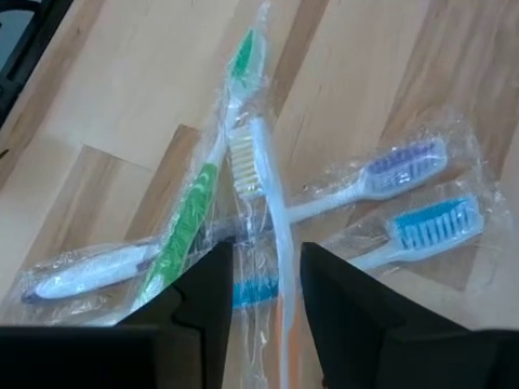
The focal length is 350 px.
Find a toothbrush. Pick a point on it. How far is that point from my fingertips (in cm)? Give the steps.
Where the fingertips would meet: pixel (268, 255), depth ≈ 10.9 cm
Toothbrush: pixel (436, 227), depth ≈ 12.1 cm
Forward = object depth − fingertip depth = 12.1 − 10.9 = 1.2 cm
Right of the fingertips ≈ 5.9 cm
Down from the fingertips ≈ -0.7 cm
Distance = √(forward² + right² + down²) = √(1.2² + 5.9² + (-0.7)²) = 6.1 cm
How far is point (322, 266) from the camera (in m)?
0.086
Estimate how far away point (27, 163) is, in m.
0.179
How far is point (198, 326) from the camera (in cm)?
5.8
